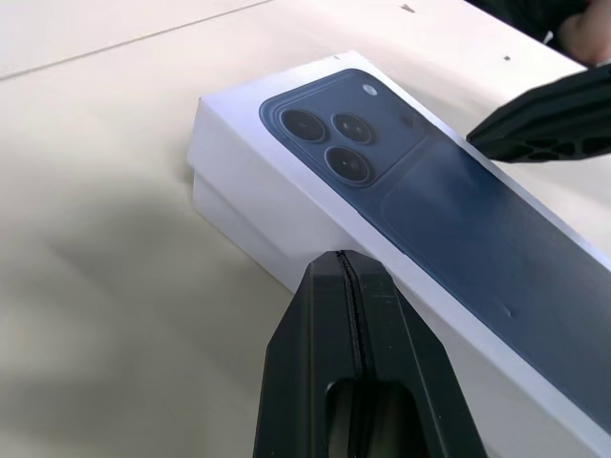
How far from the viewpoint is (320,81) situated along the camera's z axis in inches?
5.40

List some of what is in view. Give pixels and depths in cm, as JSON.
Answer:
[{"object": "white box", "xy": [250, 229], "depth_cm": 11.7}]

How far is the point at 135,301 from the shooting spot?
0.343ft

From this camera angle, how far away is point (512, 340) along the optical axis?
9.5 centimetres

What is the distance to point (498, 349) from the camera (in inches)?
3.57

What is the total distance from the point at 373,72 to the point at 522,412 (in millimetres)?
130

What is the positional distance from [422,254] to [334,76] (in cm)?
8.0

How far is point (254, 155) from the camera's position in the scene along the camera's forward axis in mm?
99

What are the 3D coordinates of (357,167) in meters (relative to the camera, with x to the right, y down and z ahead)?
(0.016, -0.019, 0.114)

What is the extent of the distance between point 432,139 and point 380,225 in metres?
0.06

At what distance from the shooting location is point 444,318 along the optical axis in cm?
8.9

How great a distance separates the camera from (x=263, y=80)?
0.396ft

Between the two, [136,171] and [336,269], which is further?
[136,171]

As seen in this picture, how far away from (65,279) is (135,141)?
0.190 feet

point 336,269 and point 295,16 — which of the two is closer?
point 336,269

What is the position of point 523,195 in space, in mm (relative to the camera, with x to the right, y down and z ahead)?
(91, -15, 155)

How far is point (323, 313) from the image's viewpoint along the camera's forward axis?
6.7cm
